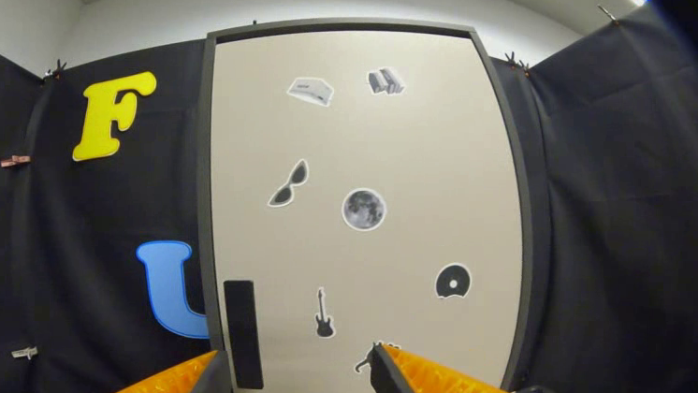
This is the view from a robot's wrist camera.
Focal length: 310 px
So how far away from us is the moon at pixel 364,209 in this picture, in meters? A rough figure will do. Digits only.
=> 0.31
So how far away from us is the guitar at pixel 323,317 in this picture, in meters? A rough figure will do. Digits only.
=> 0.29
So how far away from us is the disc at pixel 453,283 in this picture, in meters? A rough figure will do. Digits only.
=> 0.31
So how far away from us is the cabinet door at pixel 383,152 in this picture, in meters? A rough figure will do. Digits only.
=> 0.33
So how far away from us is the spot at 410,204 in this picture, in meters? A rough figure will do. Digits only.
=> 0.32
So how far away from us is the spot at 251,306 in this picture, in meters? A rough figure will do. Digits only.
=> 0.29
